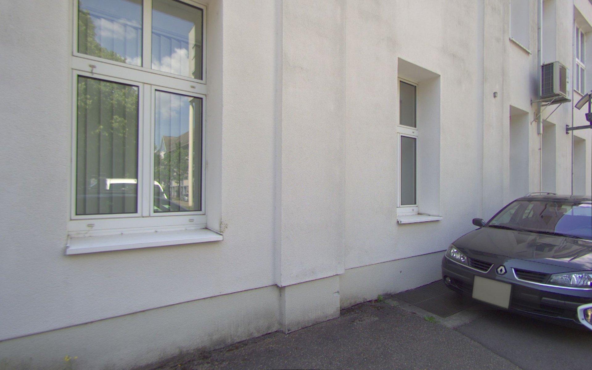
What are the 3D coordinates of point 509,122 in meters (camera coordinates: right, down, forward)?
(5.29, -1.56, 7.59)

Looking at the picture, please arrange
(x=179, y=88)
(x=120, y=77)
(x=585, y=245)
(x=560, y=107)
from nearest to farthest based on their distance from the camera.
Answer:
1. (x=120, y=77)
2. (x=179, y=88)
3. (x=585, y=245)
4. (x=560, y=107)

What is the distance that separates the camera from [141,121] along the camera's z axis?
2753mm

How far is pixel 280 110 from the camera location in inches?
121

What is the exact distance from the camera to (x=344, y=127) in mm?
3745

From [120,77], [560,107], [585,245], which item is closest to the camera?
[120,77]

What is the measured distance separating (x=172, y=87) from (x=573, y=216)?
6.69 metres

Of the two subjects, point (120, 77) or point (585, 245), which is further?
point (585, 245)

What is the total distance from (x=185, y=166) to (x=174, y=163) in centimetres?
13

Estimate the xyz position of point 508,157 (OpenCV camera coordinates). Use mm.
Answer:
(5265, -723, 7610)

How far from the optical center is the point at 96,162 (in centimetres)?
287

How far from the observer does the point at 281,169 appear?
308cm

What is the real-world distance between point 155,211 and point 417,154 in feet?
14.0

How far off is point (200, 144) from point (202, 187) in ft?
1.40

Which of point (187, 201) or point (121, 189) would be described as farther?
point (187, 201)

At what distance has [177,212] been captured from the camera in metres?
3.50

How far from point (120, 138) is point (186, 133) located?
2.26 ft

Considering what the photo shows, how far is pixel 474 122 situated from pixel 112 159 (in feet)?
19.5

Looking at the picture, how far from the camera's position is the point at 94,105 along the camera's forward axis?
2.99 metres

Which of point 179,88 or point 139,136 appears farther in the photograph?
point 179,88

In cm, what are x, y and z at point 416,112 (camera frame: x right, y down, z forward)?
(207, -126, 533)

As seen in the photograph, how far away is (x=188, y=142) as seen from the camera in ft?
11.7

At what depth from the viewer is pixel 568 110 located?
1004cm
